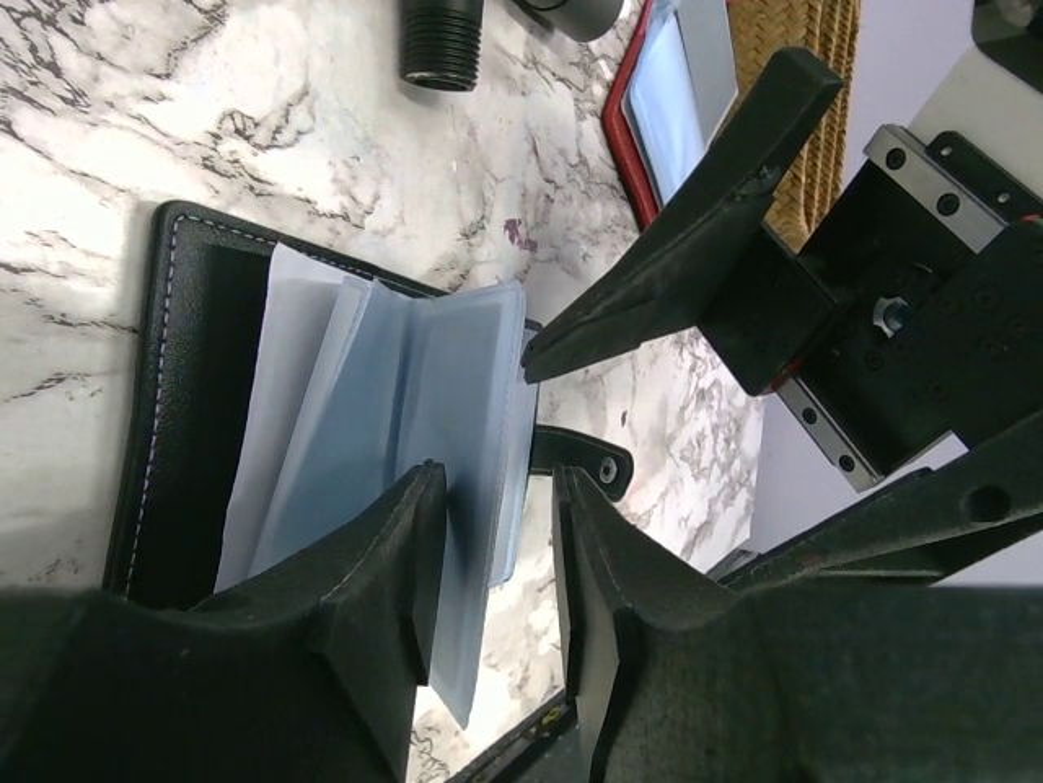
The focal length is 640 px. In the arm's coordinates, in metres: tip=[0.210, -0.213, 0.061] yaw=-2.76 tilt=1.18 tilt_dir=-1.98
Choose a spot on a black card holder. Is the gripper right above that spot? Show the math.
Black card holder: at (207, 256)
Spot straight below the gripper: (498, 480)
Gap right in the image ≈ -0.039 m
Gap up in the image ≈ 0.050 m
Image right, in the arm's axes = (cos(yaw), sin(yaw)) = (cos(-2.76), sin(-2.76)) = (-0.928, -0.372)
Image up, in the arm's axes = (-sin(yaw), cos(yaw)) = (0.372, -0.928)
Move = gap right · image right + gap up · image up = -0.039 · (-0.928, -0.372) + 0.050 · (0.372, -0.928) = (0.055, -0.032) m
Goal = tip + move = (0.210, -0.213) + (0.055, -0.032) = (0.265, -0.245) m
Length of the move = √(0.055² + (-0.032)²) = 0.064 m
Lined up (within 0.02 m)? 0.064 ≥ 0.02, so no
